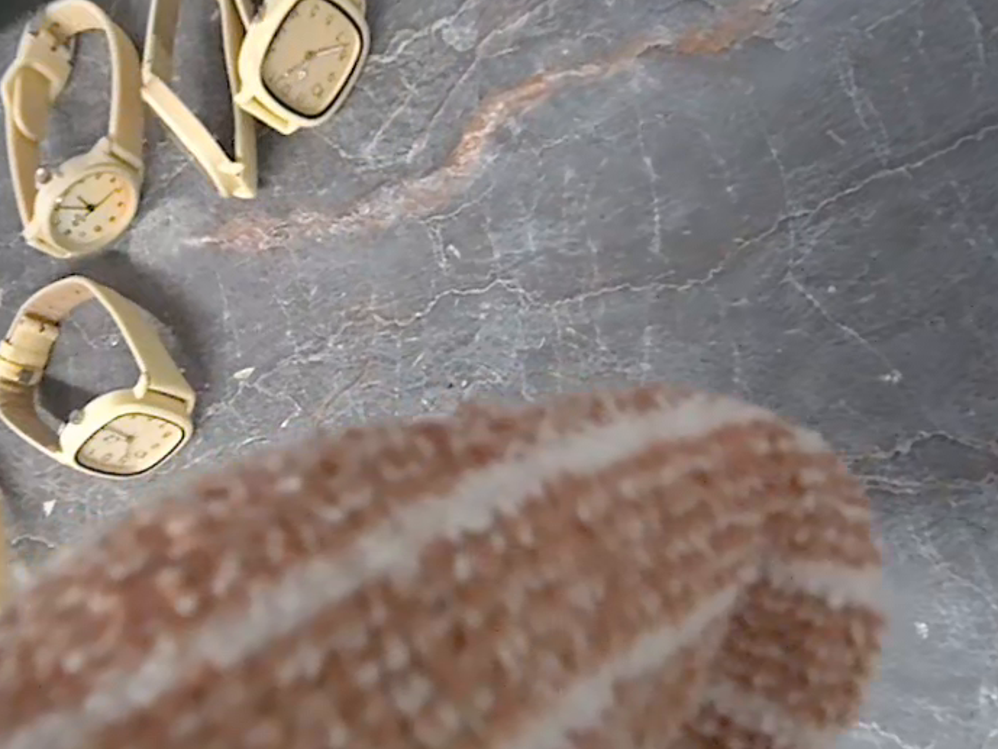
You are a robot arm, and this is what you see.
Would the watch at pixel (x=132, y=429) get closer to the centre if the camera's view shifted right? Return JSON. -> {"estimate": "no"}
If one sentence says the watch at pixel (x=132, y=429) is not left of centre and another says the watch at pixel (x=132, y=429) is not right of centre, which sentence is wrong, the first or the second? Return JSON. -> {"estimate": "the first"}
Measuring in pixels up from the bottom edge of the photo, is the dial at pixel (x=315, y=49) at a lesser height than the watch at pixel (x=132, y=429)? Return JSON. -> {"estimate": "no"}
